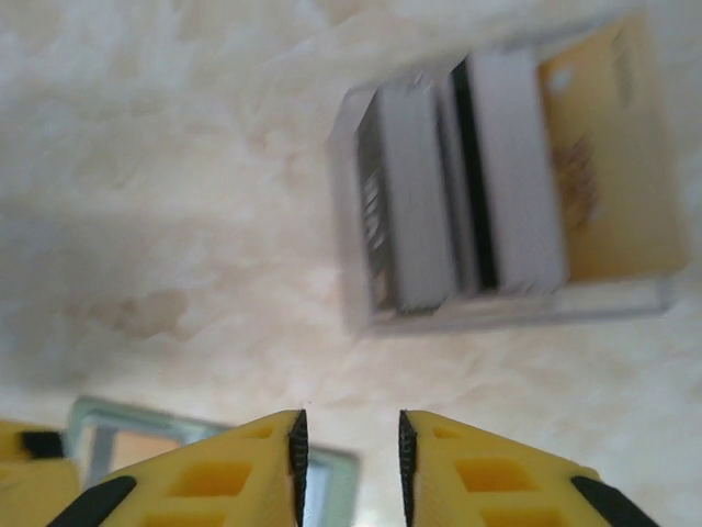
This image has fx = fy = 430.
the credit cards near (510, 176) depth (from camera) (centimeters): 14.7
the credit cards near (510, 176) up/down offset (gripper frame) (centimeters; count up as positive): 3.7
the credit cards near (510, 176) lateral offset from jaws (centimeters; count right as positive): 5.4
